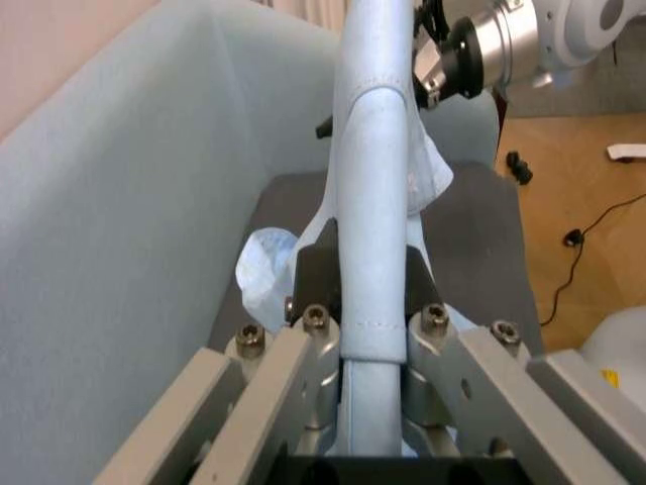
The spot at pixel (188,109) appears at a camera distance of 0.61 m.
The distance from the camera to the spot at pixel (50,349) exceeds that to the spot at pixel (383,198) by 0.27 m.
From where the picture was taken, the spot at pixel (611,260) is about 1.03 m away.
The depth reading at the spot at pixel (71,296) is 0.40 m.
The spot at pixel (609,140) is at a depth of 1.31 m.
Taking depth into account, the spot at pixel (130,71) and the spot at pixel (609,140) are 1.66 m apart.
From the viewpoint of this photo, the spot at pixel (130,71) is 0.52 m away.
